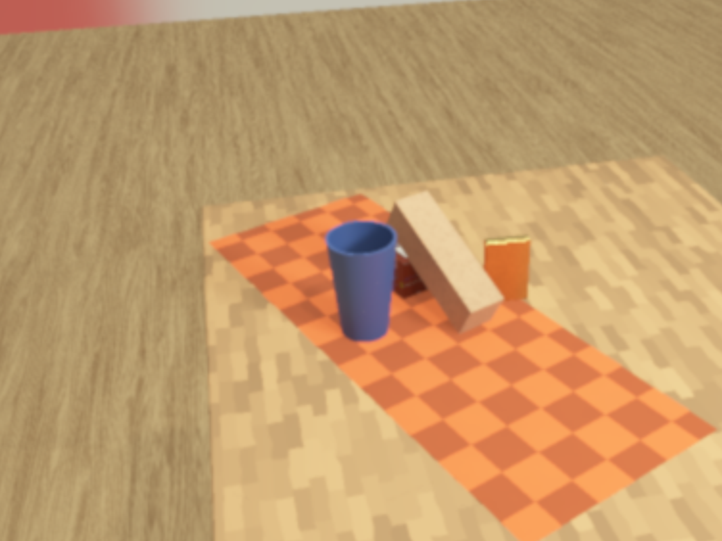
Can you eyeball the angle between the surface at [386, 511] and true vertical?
about 90 degrees
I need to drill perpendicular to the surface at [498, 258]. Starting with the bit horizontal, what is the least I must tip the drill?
about 0 degrees
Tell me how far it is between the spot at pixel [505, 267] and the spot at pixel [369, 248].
about 14.7 cm
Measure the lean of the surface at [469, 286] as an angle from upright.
about 62 degrees
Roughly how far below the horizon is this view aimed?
about 31 degrees
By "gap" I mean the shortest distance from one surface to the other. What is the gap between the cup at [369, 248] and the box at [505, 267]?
about 10.2 cm
